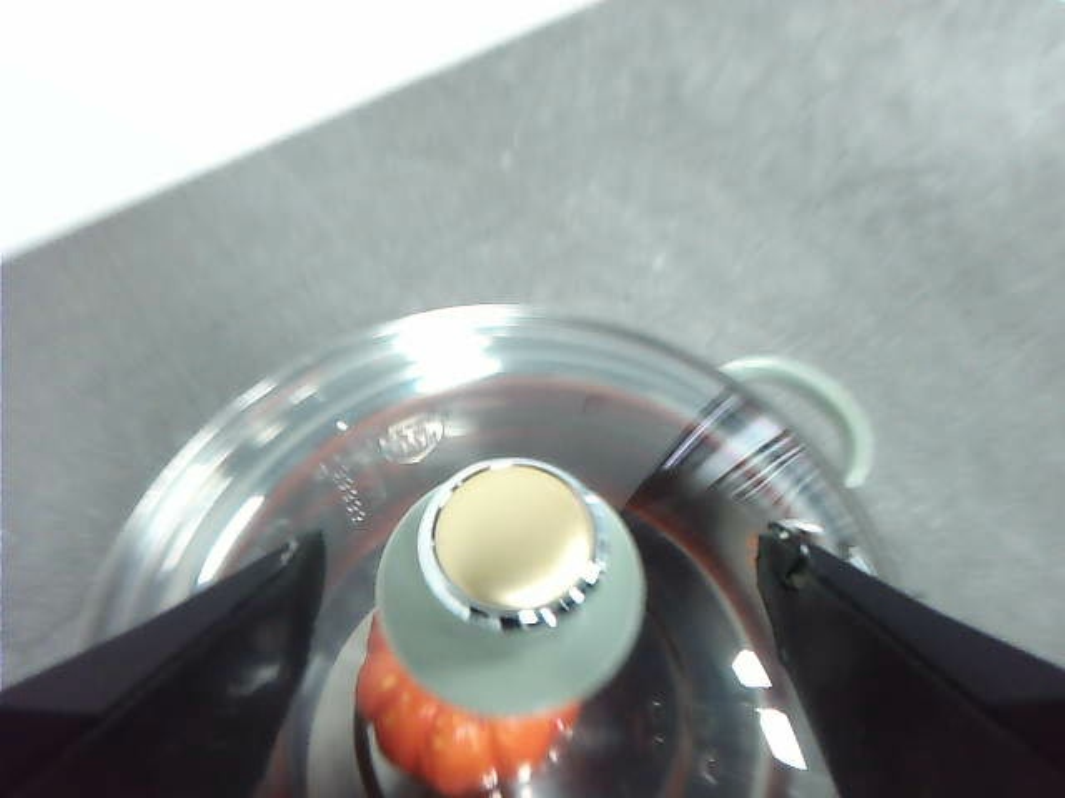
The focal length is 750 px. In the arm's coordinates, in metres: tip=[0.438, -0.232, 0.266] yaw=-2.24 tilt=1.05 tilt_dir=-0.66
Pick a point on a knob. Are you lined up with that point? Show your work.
Knob: at (511, 596)
Where the gripper would land if lowered straight down: (550, 700)
Gap right in the image ≈ -0.009 m
Gap up in the image ≈ 0.017 m
Image right, in the arm's axes = (cos(yaw), sin(yaw)) = (cos(-2.24), sin(-2.24)) = (-0.620, -0.784)
Image up, in the arm's axes = (-sin(yaw), cos(yaw)) = (0.784, -0.620)
Move = gap right × image right + gap up × image up = -0.009 × (-0.620, -0.784) + 0.017 × (0.784, -0.620) = (0.019, -0.003) m
Goal = tip + move = (0.438, -0.232) + (0.019, -0.003) = (0.457, -0.235) m
Distance to move = √(0.019² + (-0.003)²) = 0.019 m
Lined up (within 0.02 m)? 0.019 < 0.02, so yes
